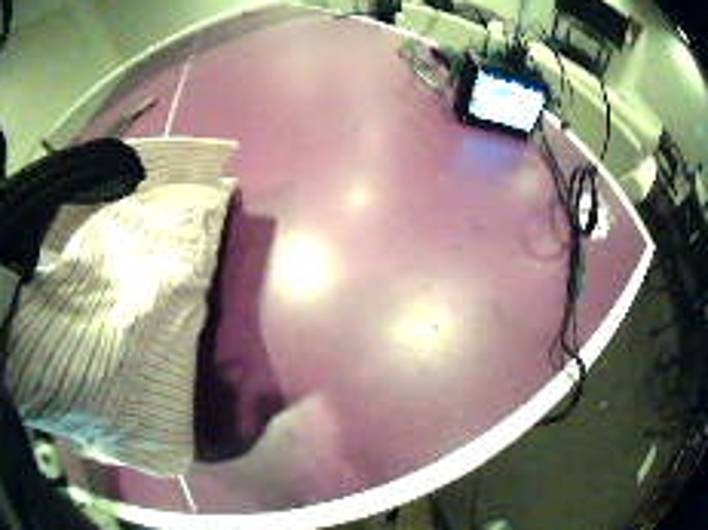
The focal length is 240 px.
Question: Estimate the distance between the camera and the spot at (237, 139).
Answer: Approximately 37.9 cm

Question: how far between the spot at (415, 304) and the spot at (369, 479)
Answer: Approximately 18.6 cm

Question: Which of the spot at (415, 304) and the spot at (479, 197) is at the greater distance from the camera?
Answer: The spot at (479, 197)

